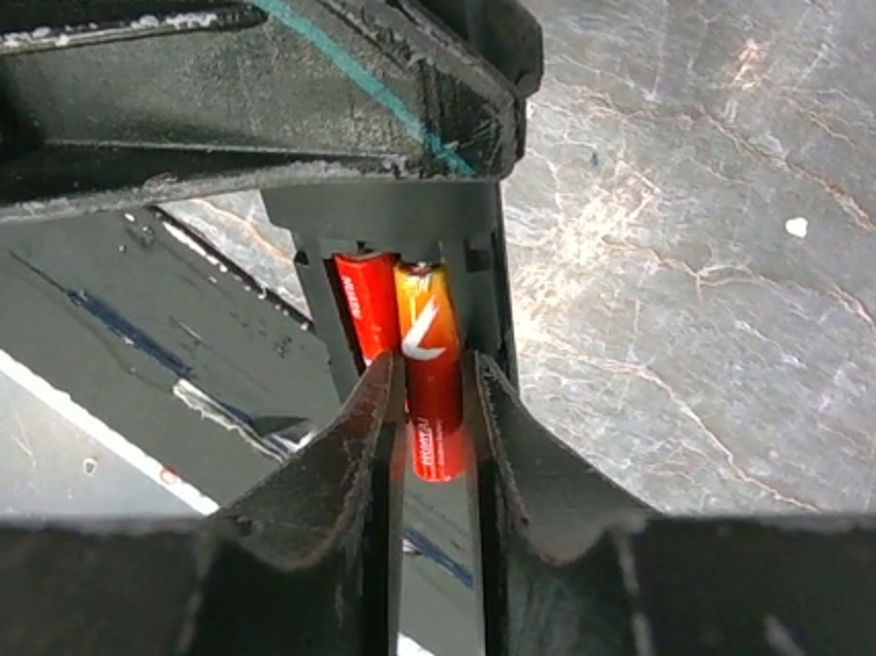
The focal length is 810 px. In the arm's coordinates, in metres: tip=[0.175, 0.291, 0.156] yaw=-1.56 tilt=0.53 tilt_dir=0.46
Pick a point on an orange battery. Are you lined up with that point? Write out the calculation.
Orange battery: pixel (432, 350)
Spot straight below the gripper: (432, 367)
Offset right in the picture ≈ 0.003 m
Offset up in the picture ≈ 0.008 m
Picture right, in the arm's axes = (cos(yaw), sin(yaw)) = (cos(-1.56), sin(-1.56)) = (0.011, -1.000)
Picture up, in the arm's axes = (-sin(yaw), cos(yaw)) = (1.000, 0.011)
Move = offset right * picture right + offset up * picture up = 0.003 * (0.011, -1.000) + 0.008 * (1.000, 0.011) = (0.008, -0.003) m
Target = tip + move = (0.175, 0.291) + (0.008, -0.003) = (0.183, 0.288) m
Distance to move = sqrt(0.008^2 + (-0.003)^2) = 0.009 m
Lined up (within 0.02 m)? 0.009 < 0.02, so yes
